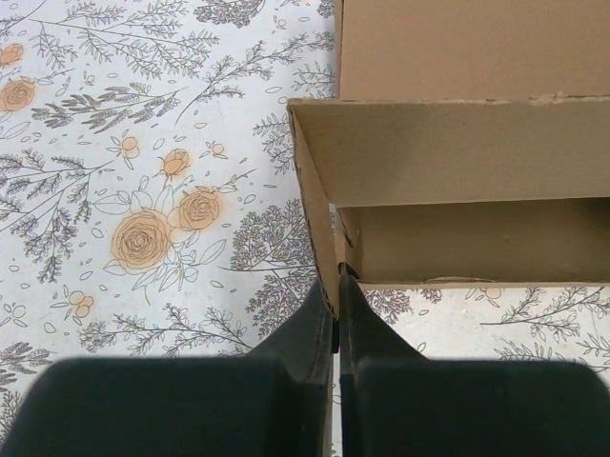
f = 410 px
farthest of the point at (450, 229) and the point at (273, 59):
the point at (273, 59)
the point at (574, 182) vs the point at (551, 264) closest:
the point at (574, 182)
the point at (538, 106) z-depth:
9.0 centimetres
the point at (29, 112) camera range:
31.8 centimetres
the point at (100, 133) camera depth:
30.2 centimetres
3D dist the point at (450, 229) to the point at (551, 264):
6.0 centimetres
